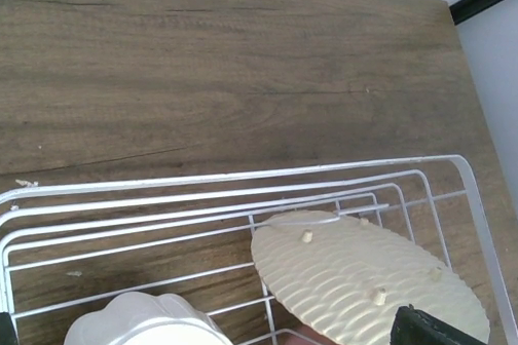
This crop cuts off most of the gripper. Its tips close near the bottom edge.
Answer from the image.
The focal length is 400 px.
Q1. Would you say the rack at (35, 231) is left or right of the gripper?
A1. Confirmed: left.

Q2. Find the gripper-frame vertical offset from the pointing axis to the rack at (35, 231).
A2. It's 7.1 cm down in the gripper's frame.

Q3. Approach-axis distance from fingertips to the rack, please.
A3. About 16.7 cm.

